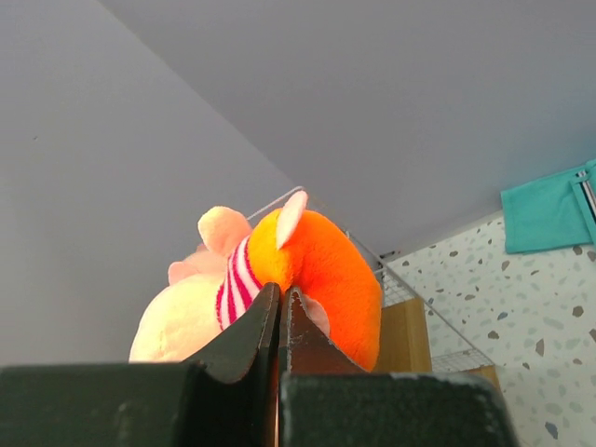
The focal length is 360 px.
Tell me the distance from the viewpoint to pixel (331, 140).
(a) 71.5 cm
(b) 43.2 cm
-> a
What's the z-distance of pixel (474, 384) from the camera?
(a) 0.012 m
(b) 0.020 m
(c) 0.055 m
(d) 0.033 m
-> d
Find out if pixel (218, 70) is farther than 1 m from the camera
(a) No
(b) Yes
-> a
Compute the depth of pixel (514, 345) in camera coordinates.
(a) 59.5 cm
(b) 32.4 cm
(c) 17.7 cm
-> a
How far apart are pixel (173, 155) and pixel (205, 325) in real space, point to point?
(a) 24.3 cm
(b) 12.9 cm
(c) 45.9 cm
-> c
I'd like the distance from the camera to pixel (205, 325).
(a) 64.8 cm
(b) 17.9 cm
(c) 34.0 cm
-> b
